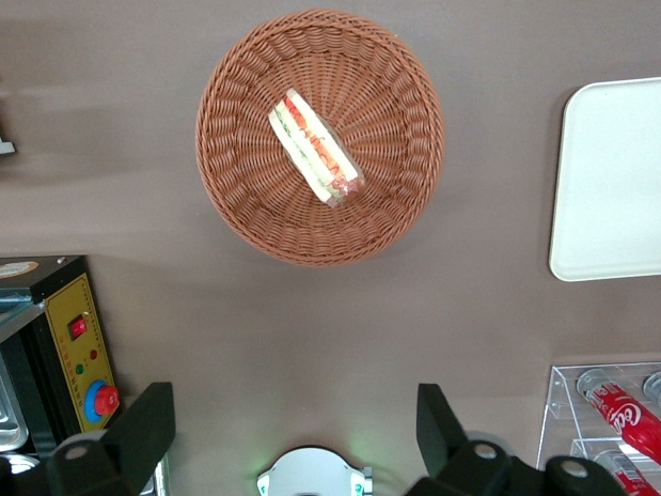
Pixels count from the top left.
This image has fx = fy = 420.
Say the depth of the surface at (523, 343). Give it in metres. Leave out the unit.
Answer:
0.64
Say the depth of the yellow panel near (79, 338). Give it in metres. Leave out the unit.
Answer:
0.56
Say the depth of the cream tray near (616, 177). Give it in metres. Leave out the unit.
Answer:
0.55
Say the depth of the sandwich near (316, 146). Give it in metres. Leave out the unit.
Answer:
0.45
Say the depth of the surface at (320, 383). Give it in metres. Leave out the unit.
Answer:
0.66
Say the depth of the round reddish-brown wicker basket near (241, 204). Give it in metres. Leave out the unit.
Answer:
0.54
